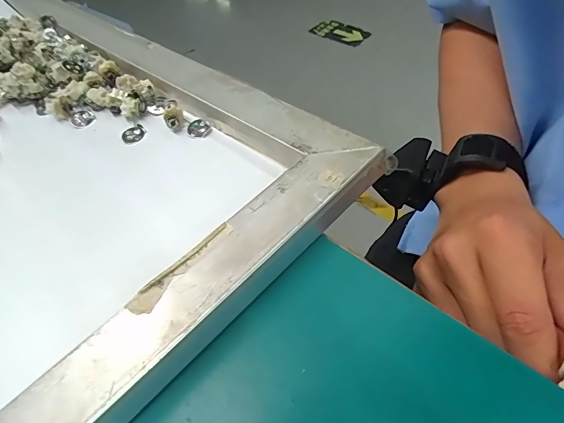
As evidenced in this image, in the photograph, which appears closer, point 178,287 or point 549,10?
point 178,287

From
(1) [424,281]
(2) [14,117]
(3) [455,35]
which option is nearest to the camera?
(1) [424,281]

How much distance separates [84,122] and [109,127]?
0.025 metres

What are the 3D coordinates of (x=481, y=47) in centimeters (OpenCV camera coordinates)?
(16.6, -13.7, 33.5)

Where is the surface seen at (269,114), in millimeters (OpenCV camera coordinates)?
(-7, -56, 233)

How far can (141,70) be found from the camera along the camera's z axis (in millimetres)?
289

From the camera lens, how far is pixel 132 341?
0.154 m

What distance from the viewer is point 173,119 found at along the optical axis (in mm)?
256

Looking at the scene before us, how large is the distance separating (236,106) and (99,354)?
151mm

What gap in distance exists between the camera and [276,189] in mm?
193

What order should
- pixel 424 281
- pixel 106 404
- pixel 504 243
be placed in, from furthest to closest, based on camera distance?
pixel 424 281
pixel 504 243
pixel 106 404

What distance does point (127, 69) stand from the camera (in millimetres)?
306

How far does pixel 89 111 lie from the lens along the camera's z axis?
0.944 feet

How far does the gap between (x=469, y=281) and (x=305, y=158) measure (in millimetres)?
98

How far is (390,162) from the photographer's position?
212 millimetres

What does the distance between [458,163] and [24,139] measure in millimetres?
298

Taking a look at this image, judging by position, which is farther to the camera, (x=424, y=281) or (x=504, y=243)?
(x=424, y=281)

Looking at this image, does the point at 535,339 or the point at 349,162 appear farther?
the point at 349,162

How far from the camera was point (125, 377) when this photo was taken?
144 millimetres

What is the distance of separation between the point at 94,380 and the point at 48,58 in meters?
0.278

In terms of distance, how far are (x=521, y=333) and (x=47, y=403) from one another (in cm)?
18.2

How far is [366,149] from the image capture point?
0.671 feet

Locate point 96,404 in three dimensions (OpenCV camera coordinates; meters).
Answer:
(-0.064, 0.066, 0.139)
